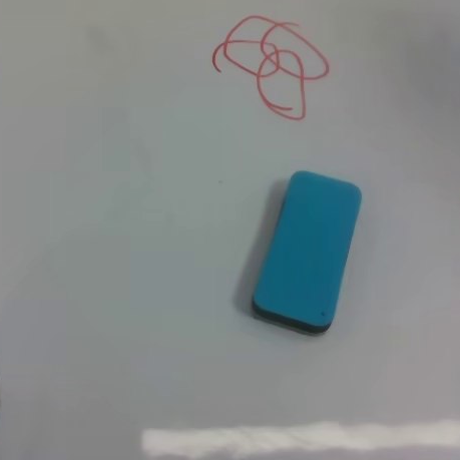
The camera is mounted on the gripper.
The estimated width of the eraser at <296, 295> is 0.049 m.
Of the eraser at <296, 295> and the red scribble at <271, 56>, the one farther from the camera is the red scribble.
